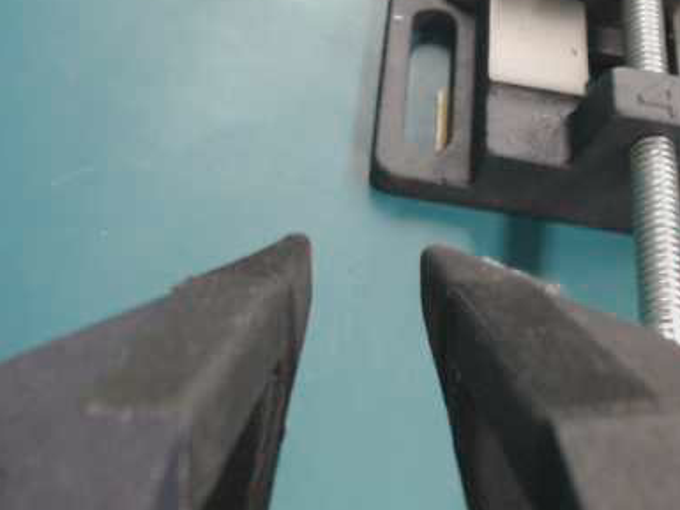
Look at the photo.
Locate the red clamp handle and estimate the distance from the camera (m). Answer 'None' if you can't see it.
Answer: None
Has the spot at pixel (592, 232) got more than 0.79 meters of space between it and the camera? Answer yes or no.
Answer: No.
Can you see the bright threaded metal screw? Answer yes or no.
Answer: Yes.
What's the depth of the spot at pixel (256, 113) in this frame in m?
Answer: ~0.383 meters.
